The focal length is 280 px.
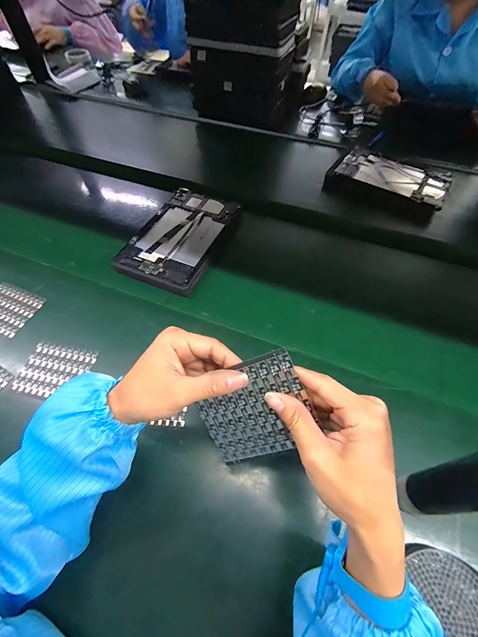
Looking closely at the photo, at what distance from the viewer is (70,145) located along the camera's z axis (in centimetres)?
99.5

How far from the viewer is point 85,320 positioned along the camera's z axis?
1.559 feet

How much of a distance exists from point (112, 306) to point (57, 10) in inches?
61.28

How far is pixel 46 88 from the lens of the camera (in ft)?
3.21

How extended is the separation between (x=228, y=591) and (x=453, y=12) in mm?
1333

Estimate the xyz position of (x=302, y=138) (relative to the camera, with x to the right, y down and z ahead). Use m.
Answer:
(0.179, -0.505, 0.795)

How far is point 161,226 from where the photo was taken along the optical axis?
552 mm

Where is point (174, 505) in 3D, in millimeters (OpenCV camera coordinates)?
(-79, 229, 346)

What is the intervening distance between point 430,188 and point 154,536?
31.44 inches

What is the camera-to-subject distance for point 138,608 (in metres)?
0.30

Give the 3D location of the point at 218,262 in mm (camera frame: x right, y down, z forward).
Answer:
(-38, -104, 525)

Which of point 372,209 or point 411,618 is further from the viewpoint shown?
point 372,209

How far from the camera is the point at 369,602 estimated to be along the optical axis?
0.20m

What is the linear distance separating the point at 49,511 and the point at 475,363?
21.86 inches

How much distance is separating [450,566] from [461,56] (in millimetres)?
1175

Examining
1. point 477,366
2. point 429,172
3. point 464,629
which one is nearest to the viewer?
point 464,629

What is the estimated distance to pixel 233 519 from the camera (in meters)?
0.34

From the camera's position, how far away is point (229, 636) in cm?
28.9

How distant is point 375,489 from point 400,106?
1008mm

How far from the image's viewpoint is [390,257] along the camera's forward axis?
1.931 feet

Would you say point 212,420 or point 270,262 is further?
point 270,262

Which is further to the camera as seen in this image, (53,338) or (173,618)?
(53,338)

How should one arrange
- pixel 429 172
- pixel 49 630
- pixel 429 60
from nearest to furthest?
pixel 49 630 → pixel 429 172 → pixel 429 60
